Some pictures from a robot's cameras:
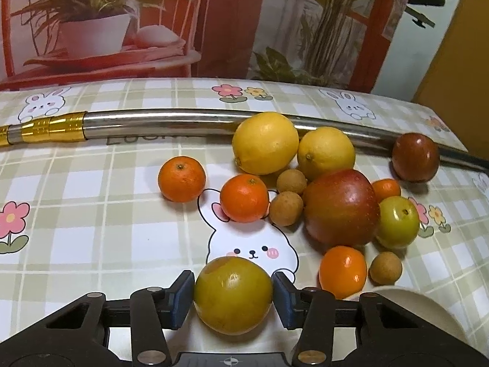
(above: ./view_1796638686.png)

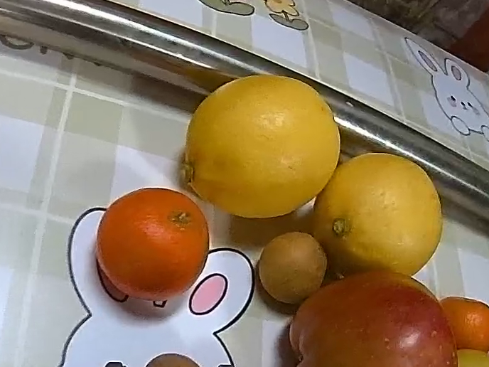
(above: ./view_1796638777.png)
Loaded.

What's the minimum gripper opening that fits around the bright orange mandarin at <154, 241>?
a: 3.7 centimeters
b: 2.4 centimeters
a
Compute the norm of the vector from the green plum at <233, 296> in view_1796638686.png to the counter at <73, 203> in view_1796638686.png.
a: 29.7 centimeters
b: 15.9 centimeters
b
